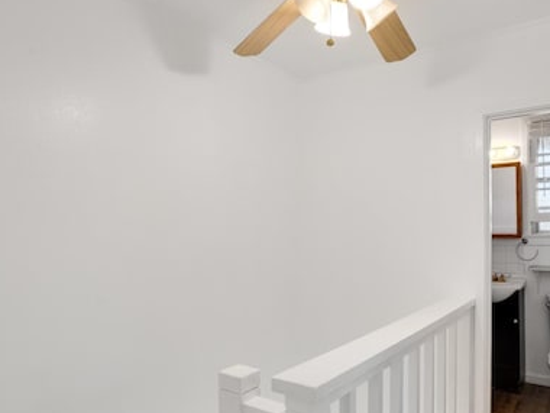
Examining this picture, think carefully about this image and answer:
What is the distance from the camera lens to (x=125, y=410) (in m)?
1.80

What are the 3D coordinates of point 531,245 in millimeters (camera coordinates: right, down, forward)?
(2085, 319, 3257)

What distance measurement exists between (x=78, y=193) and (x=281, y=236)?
131 centimetres

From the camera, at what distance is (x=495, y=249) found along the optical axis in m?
3.43

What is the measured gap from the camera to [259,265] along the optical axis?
2541 millimetres

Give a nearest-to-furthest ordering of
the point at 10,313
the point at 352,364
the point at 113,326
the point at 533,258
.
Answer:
the point at 352,364
the point at 10,313
the point at 113,326
the point at 533,258

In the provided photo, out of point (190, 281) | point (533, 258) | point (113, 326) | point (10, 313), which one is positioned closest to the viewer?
point (10, 313)

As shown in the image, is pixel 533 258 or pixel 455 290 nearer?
pixel 455 290

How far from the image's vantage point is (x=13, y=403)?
1492 millimetres

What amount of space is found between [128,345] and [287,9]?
1485mm

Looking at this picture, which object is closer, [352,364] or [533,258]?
[352,364]

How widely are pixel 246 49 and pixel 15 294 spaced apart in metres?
1.26

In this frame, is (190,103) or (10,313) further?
(190,103)

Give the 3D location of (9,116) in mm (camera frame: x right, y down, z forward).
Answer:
(-907, -303, 1556)

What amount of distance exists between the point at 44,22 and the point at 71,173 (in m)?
0.55

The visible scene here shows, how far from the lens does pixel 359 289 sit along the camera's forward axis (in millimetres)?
2596

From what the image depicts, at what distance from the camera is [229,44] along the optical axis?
2.39 m

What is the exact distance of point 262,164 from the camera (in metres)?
2.60

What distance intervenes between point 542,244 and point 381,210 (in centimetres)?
166

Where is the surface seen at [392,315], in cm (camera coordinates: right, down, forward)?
(71, 65, 245)

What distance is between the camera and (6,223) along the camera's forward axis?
153 cm

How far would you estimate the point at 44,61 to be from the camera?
1660 millimetres

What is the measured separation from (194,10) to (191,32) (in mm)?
133
